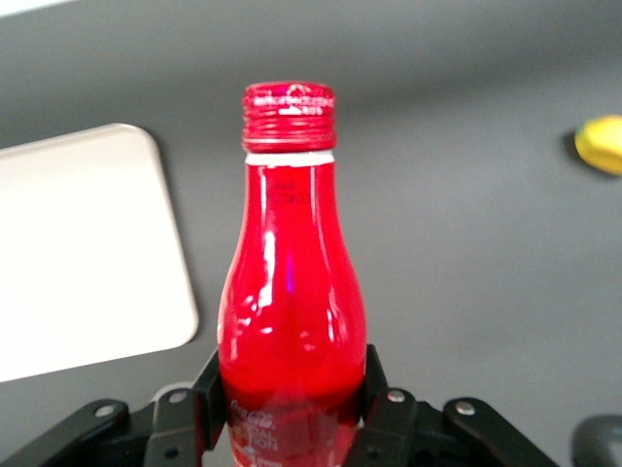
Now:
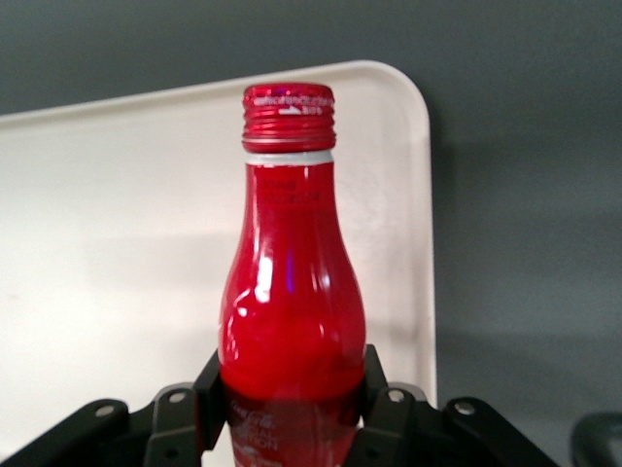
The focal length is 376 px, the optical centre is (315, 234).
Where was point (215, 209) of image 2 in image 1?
[53, 205]
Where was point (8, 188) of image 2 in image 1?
out of view
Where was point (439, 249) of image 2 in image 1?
[171, 205]
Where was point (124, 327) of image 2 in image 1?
[7, 285]
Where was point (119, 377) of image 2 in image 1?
[8, 317]
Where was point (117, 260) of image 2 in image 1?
out of view
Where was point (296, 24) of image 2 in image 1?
[80, 103]
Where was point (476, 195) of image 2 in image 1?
[182, 177]
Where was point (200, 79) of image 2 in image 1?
[31, 135]
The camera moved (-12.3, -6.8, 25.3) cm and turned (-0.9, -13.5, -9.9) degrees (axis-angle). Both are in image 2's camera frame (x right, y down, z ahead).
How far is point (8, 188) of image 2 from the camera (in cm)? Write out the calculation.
Same point in image 1: out of view, so can't triangulate
Depth by eye ~ 29.2 cm
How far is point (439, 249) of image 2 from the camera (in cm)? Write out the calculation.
Same point in image 1: (171, 205)
Lens distortion: small
Without the rotation = (171, 205) rotated by (0.9, 13.5, 9.9) degrees = (272, 185)
Parallax in x = 272 - 439 = -167 px
Pixels from centre = 272 - 315 = -43 px
Depth = (focal length * move right - pixels from centre * move ahead) / parallax = (376 * (-12.3) - (-43) * 25.3) / (-167) = (-4624.8 - (-1087.9)) / (-167) = -3536.9 / (-167) = 21.2 cm
